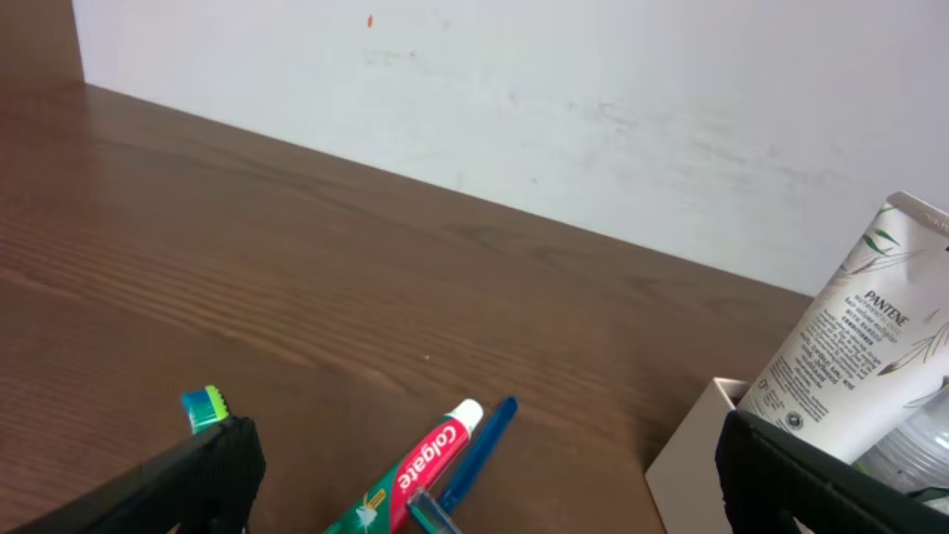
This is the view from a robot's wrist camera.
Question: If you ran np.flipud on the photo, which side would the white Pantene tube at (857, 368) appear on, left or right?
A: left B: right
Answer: B

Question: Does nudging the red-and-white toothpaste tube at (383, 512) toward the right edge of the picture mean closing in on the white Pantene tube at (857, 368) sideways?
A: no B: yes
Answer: B

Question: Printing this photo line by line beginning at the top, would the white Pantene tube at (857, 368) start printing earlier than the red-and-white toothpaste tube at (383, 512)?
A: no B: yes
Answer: B

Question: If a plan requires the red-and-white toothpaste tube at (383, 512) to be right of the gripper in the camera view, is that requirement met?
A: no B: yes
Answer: A

